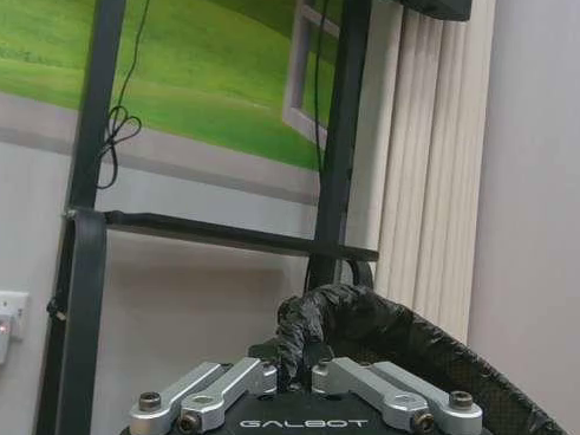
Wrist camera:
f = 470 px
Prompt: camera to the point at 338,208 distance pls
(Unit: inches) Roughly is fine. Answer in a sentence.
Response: The estimated depth of the point at 338,208 from the camera is 40in.

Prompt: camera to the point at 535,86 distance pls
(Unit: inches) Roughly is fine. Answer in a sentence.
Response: The estimated depth of the point at 535,86 from the camera is 48in.

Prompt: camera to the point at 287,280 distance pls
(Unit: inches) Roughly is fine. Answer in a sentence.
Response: The estimated depth of the point at 287,280 from the camera is 43in.

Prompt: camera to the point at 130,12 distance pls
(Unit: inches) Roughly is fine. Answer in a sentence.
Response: The estimated depth of the point at 130,12 from the camera is 36in.

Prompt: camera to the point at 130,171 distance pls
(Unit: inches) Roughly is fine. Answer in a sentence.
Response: The estimated depth of the point at 130,171 from the camera is 36in.

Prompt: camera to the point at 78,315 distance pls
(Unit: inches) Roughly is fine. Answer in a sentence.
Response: The estimated depth of the point at 78,315 from the camera is 23in.

